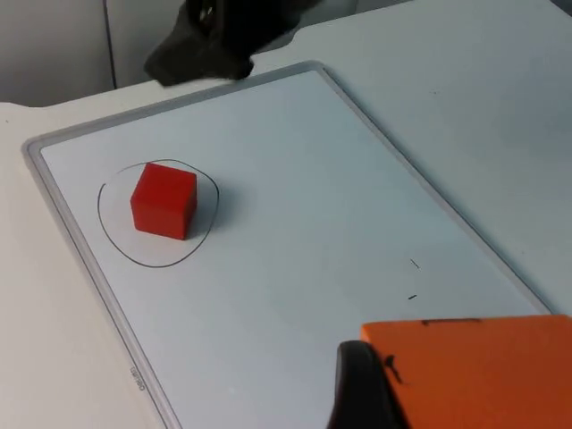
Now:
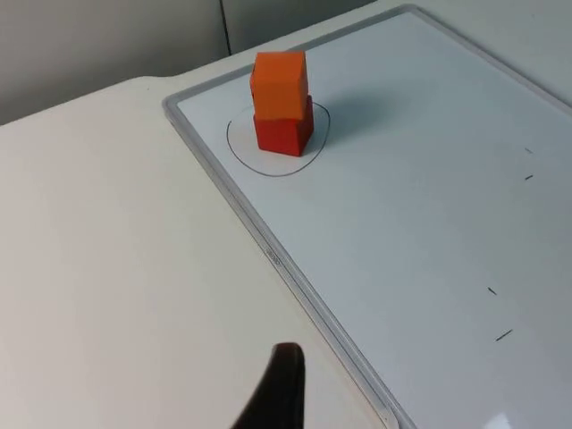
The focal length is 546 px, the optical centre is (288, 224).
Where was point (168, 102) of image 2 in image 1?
[30, 146]
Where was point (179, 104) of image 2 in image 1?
[43, 150]
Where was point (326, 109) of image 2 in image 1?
[215, 183]
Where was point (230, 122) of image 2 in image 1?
[103, 186]
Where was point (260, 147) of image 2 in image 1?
[137, 228]
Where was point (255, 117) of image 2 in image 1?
[133, 200]
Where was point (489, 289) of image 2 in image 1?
out of view
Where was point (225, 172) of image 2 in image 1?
[92, 253]
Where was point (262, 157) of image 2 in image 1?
[138, 239]
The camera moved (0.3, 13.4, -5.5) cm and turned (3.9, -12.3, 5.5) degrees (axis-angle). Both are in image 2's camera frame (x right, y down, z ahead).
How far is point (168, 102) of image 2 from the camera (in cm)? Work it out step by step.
In image 1: (30, 146)
Lens distortion: small
Without the rotation = (30, 146) rotated by (-3.9, 12.3, -5.5) degrees = (159, 206)
Disparity in y = 206 - 102 = 104 px
Pixels from centre = 206 - 224 = -18 px
Depth = (focal length * move down - pixels from centre * move ahead) / disparity = (546 * 13.4 - (-18) * (-5.5)) / 104 = (7316.4 - 99) / 104 = 7217.4 / 104 = 69.4 cm
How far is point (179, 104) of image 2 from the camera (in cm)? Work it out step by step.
In image 1: (43, 150)
Lens distortion: small
Without the rotation = (43, 150) rotated by (-3.9, 12.3, -5.5) degrees = (170, 208)
Disparity in y = 208 - 104 = 104 px
Pixels from centre = 208 - 224 = -16 px
Depth = (focal length * move down - pixels from centre * move ahead) / disparity = (546 * 13.4 - (-16) * (-5.5)) / 104 = (7316.4 - 88) / 104 = 7228.4 / 104 = 69.5 cm
